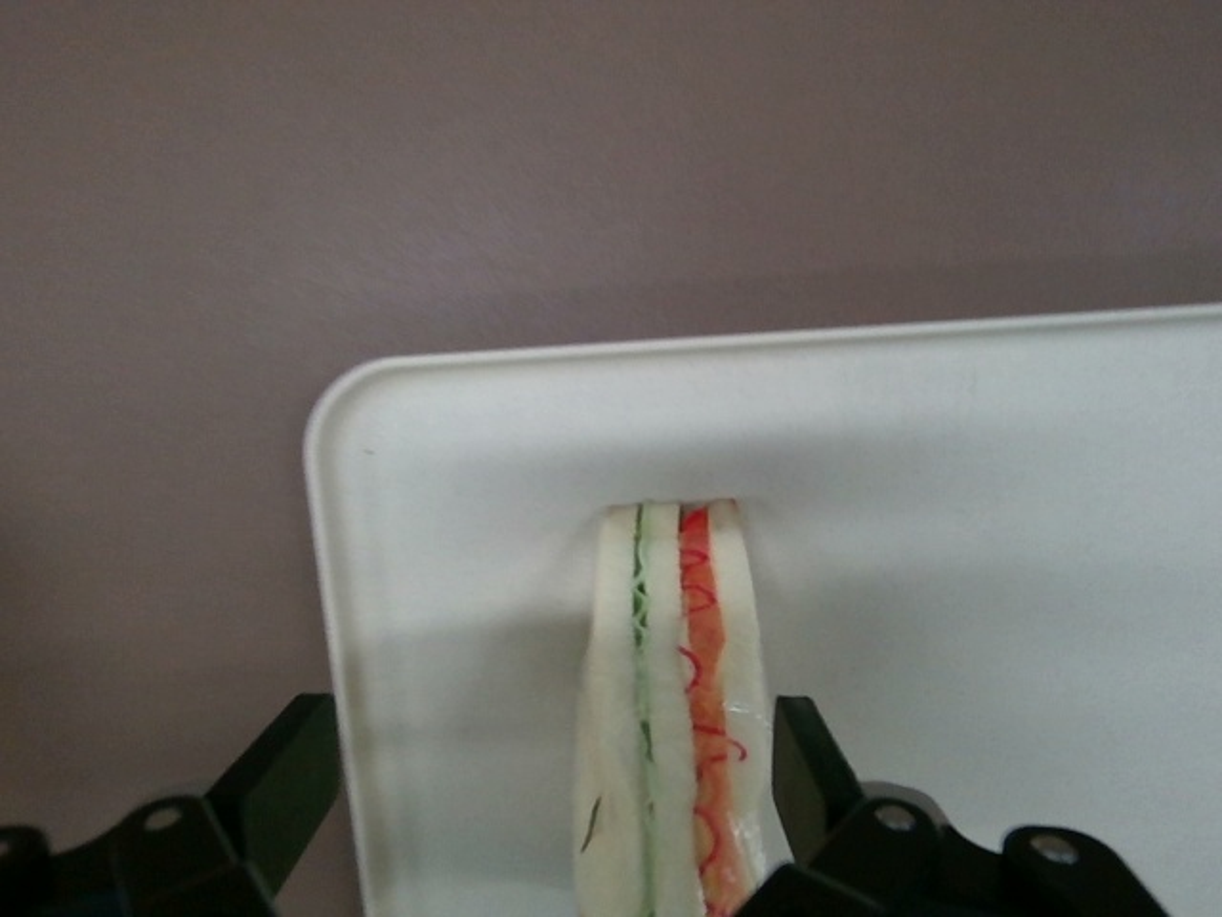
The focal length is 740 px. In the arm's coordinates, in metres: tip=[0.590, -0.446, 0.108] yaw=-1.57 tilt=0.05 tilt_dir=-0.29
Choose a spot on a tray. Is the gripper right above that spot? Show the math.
Tray: pixel (982, 501)
Going straight down, the gripper lands at: (576, 580)
Offset right in the picture ≈ 0.147 m
Offset up in the picture ≈ 0.027 m
Picture right, in the arm's axes = (cos(yaw), sin(yaw)) = (cos(-1.57), sin(-1.57)) = (0.001, -1.000)
Picture up, in the arm's axes = (-sin(yaw), cos(yaw)) = (1.000, 0.001)
Move = offset right * picture right + offset up * picture up = 0.147 * (0.001, -1.000) + 0.027 * (1.000, 0.001) = (0.027, -0.147) m
Target = tip + move = (0.590, -0.446) + (0.027, -0.147) = (0.617, -0.593) m
Length of the move = sqrt(0.027^2 + (-0.147)^2) = 0.149 m
Lined up (within 0.02 m)? 0.149 >= 0.02, so no
